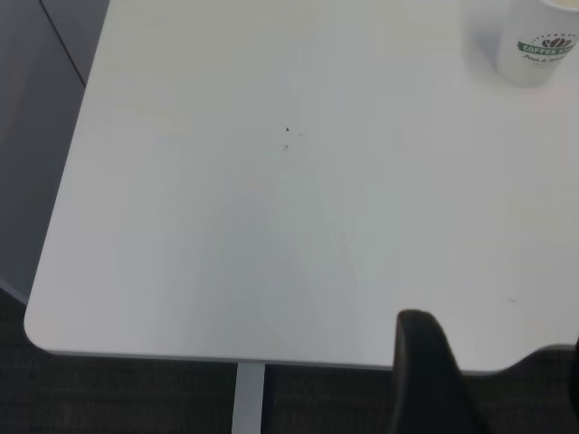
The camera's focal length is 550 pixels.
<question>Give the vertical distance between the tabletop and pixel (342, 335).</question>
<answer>0.000 m</answer>
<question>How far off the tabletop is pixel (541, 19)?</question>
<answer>0.093 m</answer>
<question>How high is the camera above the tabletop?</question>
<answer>0.463 m</answer>
